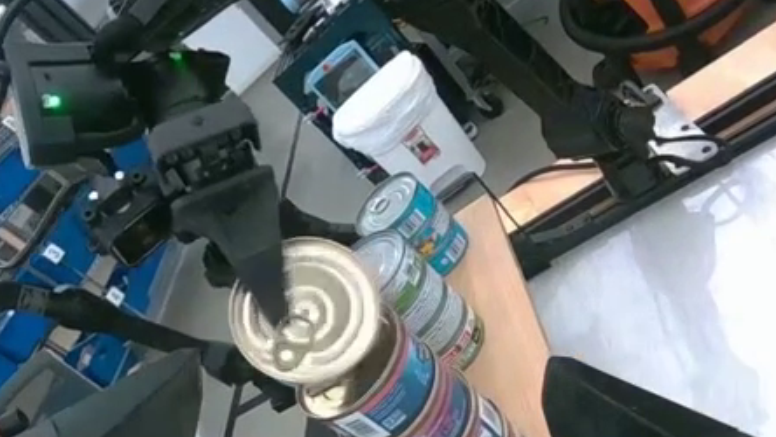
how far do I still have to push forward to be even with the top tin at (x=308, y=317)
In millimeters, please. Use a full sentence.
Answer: Only counting the approach direction, the top tin at (x=308, y=317) is forward of the fingertip plane by 204 millimeters.
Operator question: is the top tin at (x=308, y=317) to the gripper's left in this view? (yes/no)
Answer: Yes
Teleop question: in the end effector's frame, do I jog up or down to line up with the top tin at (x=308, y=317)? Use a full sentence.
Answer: To aim directly at the top tin at (x=308, y=317), the end effector must shift, in its own frame, down.
